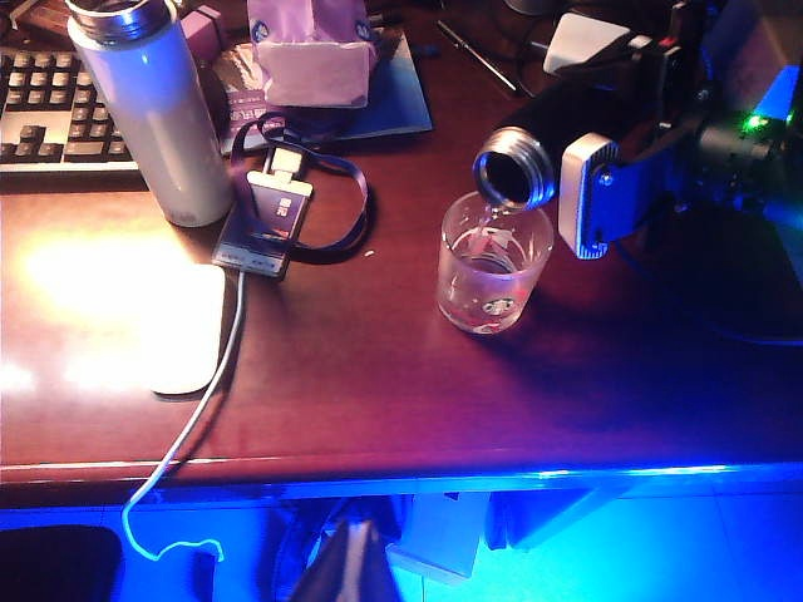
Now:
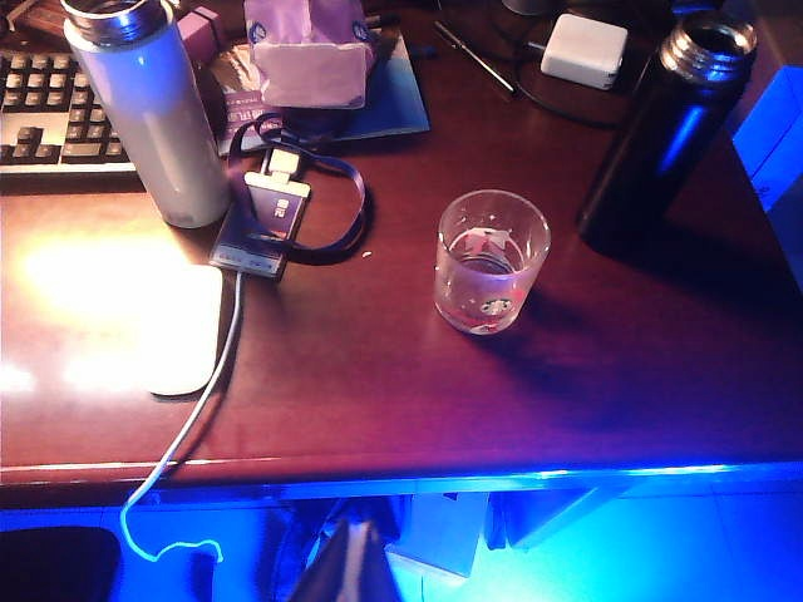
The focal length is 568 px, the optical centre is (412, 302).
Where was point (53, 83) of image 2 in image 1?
[56, 82]
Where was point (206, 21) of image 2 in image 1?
[209, 20]
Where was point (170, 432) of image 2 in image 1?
[172, 431]
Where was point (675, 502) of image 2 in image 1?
[676, 502]
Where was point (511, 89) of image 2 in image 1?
[513, 88]
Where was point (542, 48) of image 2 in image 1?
[545, 47]
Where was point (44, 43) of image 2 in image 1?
[47, 41]
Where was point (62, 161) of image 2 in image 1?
[64, 159]
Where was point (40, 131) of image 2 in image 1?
[43, 129]
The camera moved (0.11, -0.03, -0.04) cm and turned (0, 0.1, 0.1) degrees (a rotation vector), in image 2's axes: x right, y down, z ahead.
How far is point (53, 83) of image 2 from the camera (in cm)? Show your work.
Same point in image 1: (56, 82)
Lens distortion: small
With the camera's turn undone = (56, 82) rotated by (0, -0.1, -0.1) degrees = (54, 82)
Parallax in x = 54 - 53 = 1 px, too small to triangulate
Estimated depth ≈ 53.8 cm
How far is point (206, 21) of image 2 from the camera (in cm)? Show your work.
Same point in image 1: (209, 20)
Lens distortion: small
With the camera's turn undone = (209, 20) rotated by (0, -0.1, -0.1) degrees = (207, 20)
Parallax in x = 207 - 206 = 1 px, too small to triangulate
Estimated depth ≈ 58.6 cm
